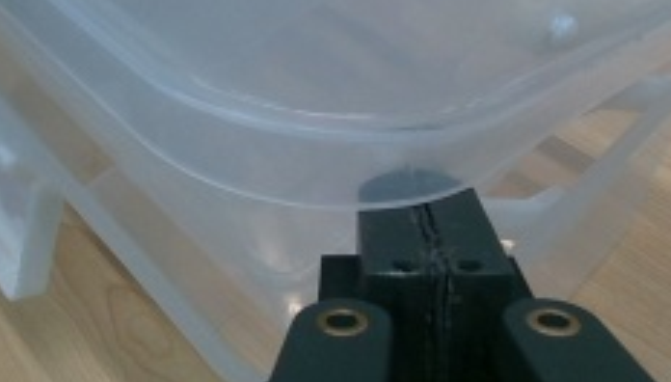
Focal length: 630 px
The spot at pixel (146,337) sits 25.5 cm from the camera.
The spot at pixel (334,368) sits 6.6 cm from the camera.
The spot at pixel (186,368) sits 24.4 cm from the camera.
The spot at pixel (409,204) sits 10.7 cm from the camera.
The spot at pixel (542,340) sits 7.0 cm from the camera.
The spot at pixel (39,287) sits 21.4 cm from the camera.
